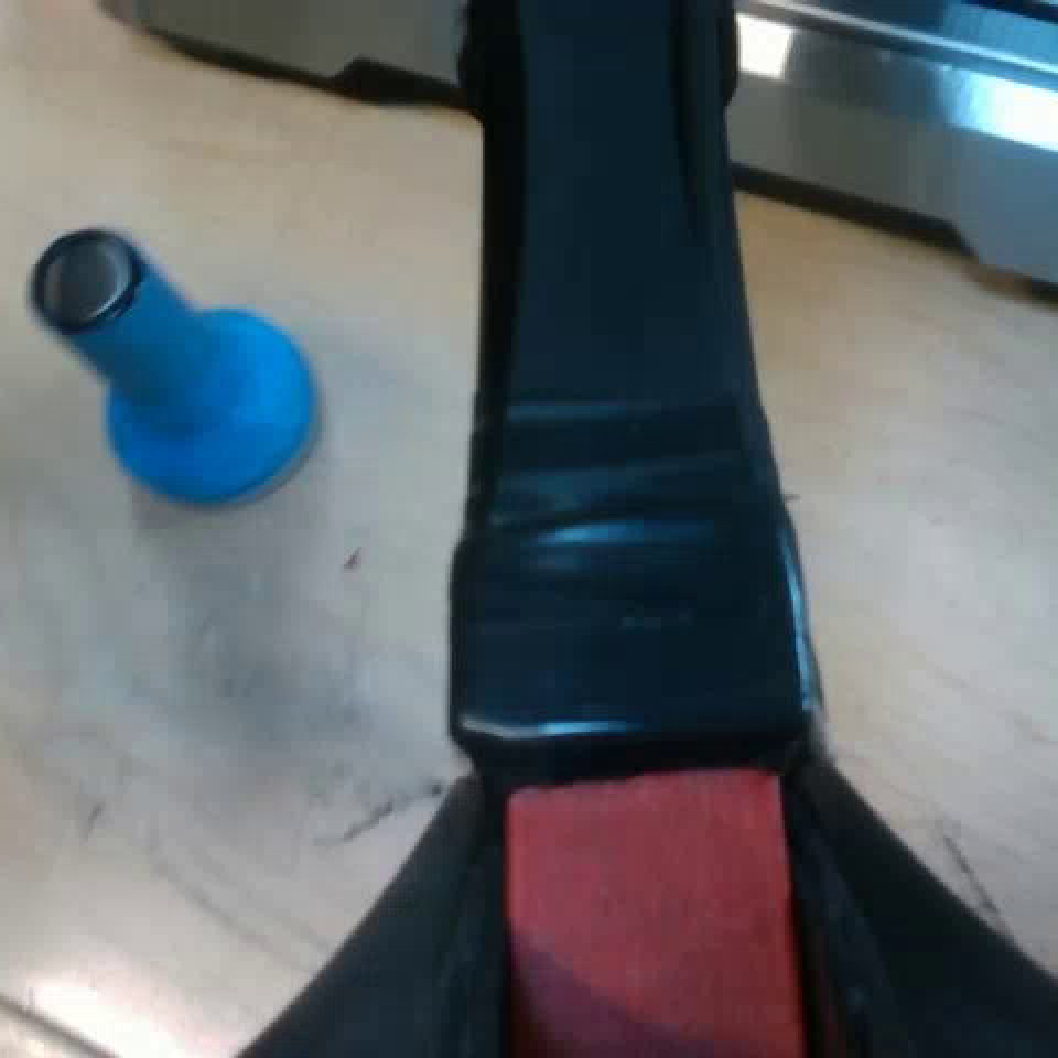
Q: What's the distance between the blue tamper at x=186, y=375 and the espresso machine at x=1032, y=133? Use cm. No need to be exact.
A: about 19 centimetres
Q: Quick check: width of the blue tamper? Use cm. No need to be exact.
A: about 7 centimetres
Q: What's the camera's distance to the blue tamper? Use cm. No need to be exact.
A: about 30 centimetres
